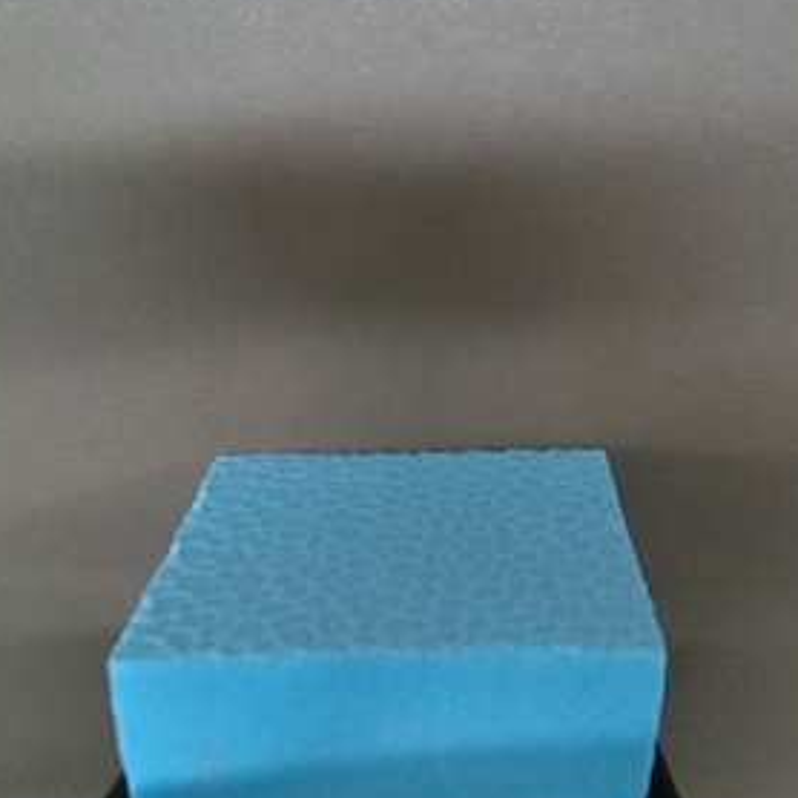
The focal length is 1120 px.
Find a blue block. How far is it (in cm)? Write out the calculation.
Location: (388, 661)
Edge pixels: (119, 731), (655, 731)
Size in the image = 655 − 119 = 536 px
Actual size ≈ 5.7 cm
Distance = focal length × actual size ÷ size in the image = 1120 × 5.7 ÷ 536 = 11.9 cm
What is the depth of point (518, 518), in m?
0.144
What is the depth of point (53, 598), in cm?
16.9
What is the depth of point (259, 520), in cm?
14.3
